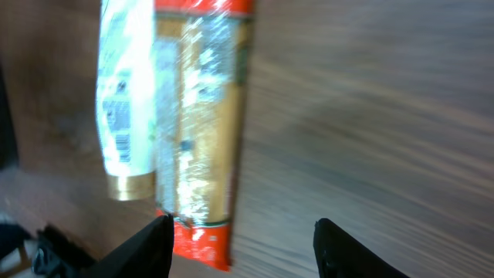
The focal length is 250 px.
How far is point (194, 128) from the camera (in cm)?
21.0
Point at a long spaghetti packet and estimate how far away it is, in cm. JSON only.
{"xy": [201, 45], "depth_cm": 18.9}
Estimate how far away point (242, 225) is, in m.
0.255
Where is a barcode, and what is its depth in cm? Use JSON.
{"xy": [122, 139], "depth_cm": 23.0}
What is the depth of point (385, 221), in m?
0.192
